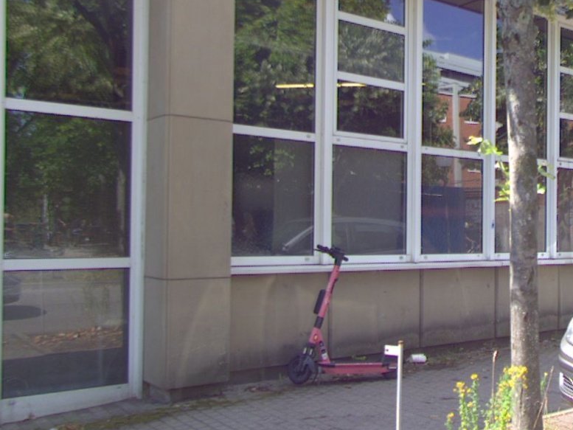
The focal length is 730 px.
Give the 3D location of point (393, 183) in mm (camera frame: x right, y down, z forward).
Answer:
(1153, -330, 7768)

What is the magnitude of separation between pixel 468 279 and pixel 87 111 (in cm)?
429

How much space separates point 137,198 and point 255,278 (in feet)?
3.97

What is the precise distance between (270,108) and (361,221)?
2086 centimetres

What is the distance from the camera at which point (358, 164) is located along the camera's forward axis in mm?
7553

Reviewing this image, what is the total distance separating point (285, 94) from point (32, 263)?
842 inches

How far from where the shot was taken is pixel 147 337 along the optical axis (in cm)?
625

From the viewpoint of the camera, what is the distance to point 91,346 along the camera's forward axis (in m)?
6.14

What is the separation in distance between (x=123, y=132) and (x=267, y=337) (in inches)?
83.0

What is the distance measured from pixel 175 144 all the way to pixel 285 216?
61.3 inches

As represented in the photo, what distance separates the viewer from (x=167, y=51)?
5994 mm

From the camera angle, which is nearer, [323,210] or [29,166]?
[29,166]

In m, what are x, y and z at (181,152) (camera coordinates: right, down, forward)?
(-0.79, -0.47, 5.97)

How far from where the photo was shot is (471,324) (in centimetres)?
806

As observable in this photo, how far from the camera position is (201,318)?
6.04 m

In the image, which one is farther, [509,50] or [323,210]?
[323,210]

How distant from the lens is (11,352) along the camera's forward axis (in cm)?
654

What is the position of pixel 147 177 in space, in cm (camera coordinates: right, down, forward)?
(-110, -29, 631)

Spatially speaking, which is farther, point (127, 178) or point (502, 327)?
point (502, 327)

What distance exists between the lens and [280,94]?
2677 centimetres

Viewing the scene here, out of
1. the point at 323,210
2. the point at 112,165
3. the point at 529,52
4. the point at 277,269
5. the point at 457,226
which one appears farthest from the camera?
the point at 457,226

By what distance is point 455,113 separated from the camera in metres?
25.0

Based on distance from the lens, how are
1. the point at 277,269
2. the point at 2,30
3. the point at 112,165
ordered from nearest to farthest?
the point at 2,30 < the point at 112,165 < the point at 277,269
